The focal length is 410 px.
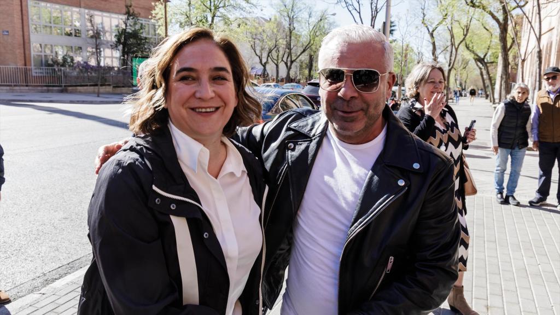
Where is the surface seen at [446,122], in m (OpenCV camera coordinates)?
(1.42, -0.30, 3.52)

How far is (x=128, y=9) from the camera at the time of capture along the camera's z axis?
112ft

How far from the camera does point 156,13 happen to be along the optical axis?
114ft

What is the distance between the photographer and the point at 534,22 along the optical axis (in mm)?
27141

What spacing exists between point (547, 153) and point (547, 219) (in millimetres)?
1284

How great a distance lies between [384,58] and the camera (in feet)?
6.24

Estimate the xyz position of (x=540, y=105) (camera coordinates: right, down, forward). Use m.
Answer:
(4.40, -0.87, 6.95)

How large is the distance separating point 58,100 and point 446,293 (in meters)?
24.5

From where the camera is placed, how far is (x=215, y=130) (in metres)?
1.75

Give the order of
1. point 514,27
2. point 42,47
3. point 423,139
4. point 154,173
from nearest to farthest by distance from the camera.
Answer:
point 154,173 < point 423,139 < point 514,27 < point 42,47

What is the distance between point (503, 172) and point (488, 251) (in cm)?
266

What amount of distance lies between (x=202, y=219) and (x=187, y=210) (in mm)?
66

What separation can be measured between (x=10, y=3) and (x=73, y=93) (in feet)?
24.5

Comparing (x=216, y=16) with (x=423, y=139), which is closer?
(x=423, y=139)

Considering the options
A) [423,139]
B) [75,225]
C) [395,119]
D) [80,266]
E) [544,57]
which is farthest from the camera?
[544,57]

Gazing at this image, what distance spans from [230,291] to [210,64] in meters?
0.94

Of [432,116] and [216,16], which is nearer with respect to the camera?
[432,116]

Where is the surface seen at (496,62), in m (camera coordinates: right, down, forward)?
(25.41, -11.12, 48.28)

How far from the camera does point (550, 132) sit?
666cm

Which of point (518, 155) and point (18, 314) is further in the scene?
point (518, 155)

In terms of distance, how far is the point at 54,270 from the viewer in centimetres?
401

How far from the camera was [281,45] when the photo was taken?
51625 mm

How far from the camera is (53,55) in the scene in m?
31.6
